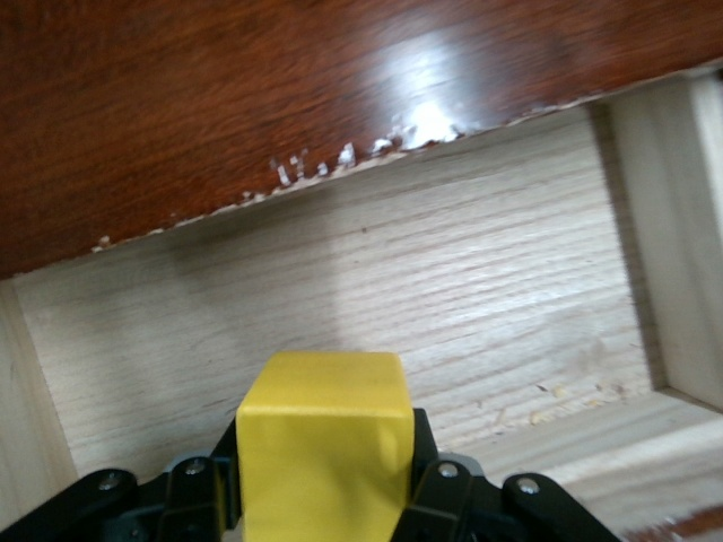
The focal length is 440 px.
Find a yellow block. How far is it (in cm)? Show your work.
Pixel: (324, 418)
Edge pixels: (238, 447), (412, 447)
Apparent size = 412 − 238 = 174 px
Physical size ≈ 4.8 cm
Distance from the camera = focal length × physical size ÷ apparent size = 440 × 4.8 ÷ 174 = 12.1 cm
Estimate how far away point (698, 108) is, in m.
0.17
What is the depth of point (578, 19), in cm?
12.7
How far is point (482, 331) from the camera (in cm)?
22.1
